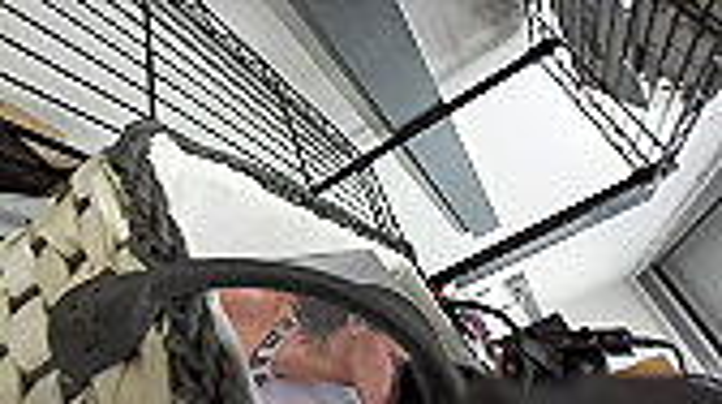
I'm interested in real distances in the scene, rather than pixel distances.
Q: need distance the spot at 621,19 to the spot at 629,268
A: 451.8 cm
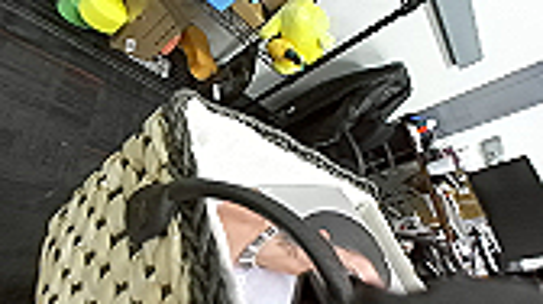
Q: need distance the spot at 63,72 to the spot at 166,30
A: 40.9 cm
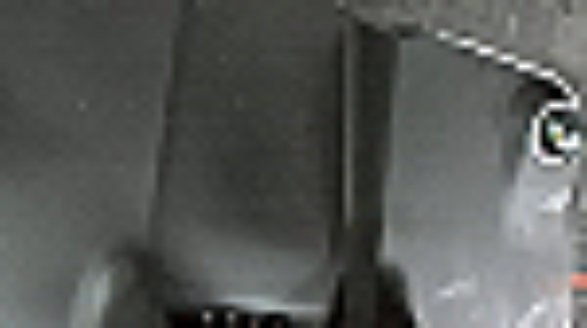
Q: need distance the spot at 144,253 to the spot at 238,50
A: 17.6 cm
